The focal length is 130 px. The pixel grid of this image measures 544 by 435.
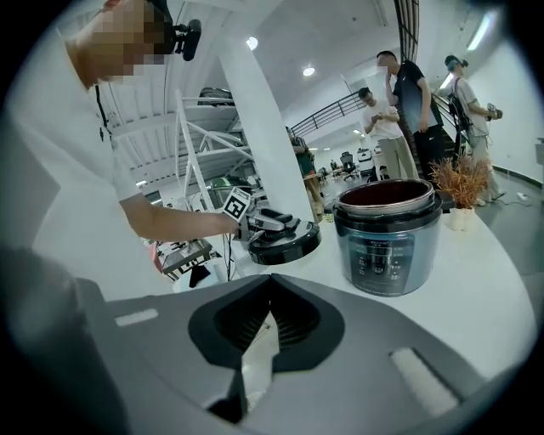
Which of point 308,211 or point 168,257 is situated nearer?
point 308,211

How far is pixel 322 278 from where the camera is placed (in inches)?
13.99

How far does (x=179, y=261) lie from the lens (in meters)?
1.228

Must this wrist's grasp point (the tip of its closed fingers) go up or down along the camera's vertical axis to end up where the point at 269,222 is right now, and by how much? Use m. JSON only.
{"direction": "up", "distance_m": 0.030}

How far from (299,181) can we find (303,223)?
2.241ft

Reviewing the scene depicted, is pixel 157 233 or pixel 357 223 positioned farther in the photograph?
pixel 157 233

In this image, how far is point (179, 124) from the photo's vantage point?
82.4cm

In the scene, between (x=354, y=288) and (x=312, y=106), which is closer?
(x=354, y=288)

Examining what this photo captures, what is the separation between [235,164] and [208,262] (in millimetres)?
1159

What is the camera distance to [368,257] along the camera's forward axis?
19.0 cm

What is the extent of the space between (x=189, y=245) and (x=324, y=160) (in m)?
6.858

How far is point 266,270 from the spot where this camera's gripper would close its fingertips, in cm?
42.4

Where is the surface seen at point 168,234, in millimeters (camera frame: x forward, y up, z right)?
(330, -64, -319)

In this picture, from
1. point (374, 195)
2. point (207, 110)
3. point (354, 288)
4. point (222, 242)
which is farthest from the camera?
point (222, 242)

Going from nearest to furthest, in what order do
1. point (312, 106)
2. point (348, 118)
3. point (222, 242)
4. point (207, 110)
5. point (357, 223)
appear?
point (357, 223)
point (207, 110)
point (222, 242)
point (348, 118)
point (312, 106)

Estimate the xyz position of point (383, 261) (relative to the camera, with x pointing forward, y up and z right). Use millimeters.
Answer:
(168, -79, 186)

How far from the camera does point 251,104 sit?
78.7 centimetres

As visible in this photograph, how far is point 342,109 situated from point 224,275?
275.24 inches

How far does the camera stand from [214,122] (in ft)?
3.612

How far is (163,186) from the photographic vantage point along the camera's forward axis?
4.270 metres

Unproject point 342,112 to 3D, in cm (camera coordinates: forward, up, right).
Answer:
(434.5, 444.9, 307.7)

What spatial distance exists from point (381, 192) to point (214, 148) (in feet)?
3.876

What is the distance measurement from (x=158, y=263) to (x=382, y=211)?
2866 millimetres

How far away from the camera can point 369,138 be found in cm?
410.1

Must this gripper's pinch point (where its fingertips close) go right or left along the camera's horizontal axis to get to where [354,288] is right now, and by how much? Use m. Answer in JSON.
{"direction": "right", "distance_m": 0.219}

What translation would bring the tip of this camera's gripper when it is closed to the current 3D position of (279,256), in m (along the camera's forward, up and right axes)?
(0.207, -0.053, 0.024)

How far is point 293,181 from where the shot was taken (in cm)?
97.1
